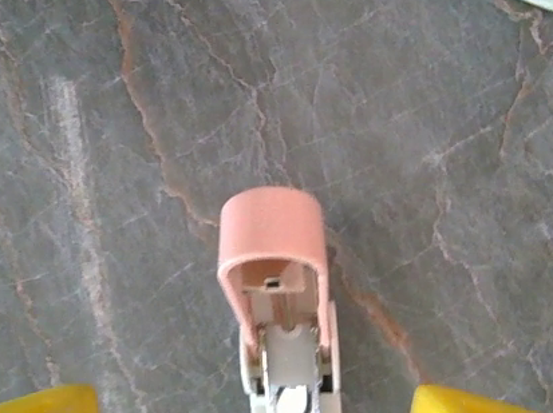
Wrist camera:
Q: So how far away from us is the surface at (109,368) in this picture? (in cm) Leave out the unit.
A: 17.0
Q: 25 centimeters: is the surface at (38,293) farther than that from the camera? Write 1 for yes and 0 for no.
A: 0
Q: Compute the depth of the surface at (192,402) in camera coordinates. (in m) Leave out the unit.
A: 0.168
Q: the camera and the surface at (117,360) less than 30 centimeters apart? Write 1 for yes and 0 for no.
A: 1
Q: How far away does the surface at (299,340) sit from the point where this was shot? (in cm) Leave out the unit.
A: 14.7
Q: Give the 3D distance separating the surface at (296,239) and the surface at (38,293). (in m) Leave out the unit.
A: 0.115
